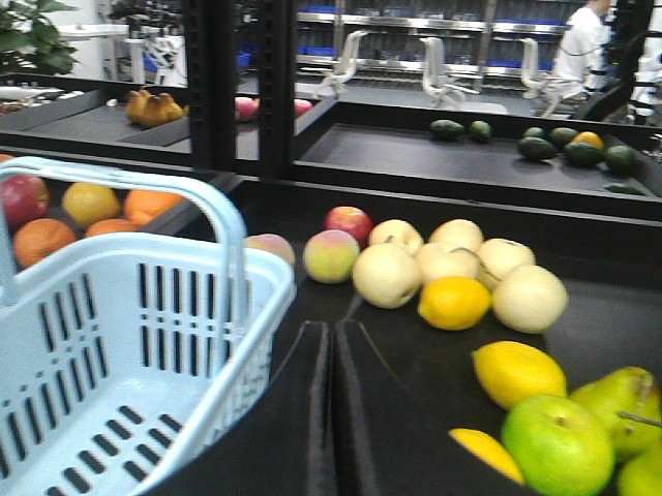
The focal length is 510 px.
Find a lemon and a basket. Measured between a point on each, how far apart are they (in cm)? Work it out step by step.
Lemon: pixel (513, 371), depth ≈ 47.2 cm
Basket: pixel (137, 335), depth ≈ 48.2 cm
Gap across the image ≈ 35.0 cm
Depth gap = 48.2 - 47.2 = 1.0 cm
Straight-line distance = sqrt(gap across the image^2 + depth gap^2) = sqrt(35.0^2 + 1.0^2) = 35.0 cm
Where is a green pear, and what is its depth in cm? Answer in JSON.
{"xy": [628, 390], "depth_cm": 41.8}
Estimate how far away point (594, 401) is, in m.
0.43
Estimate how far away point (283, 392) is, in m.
0.09
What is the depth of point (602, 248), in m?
0.81
